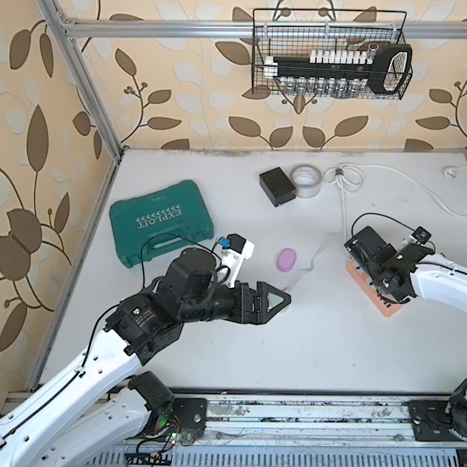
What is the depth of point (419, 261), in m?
0.613
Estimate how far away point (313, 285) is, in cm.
94.2
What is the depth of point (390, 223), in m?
0.754
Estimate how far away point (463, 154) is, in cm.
121.7
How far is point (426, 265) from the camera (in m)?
0.599
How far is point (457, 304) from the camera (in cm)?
54.2
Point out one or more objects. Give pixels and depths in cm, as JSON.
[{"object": "black box", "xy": [280, 189], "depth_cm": 107.9}, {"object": "clear tape roll", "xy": [307, 179], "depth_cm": 114.8}]
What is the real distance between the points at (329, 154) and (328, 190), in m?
0.158
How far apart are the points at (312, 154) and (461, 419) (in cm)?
79.2
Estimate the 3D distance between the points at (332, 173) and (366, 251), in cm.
47.8
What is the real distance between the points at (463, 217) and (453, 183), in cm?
13.0
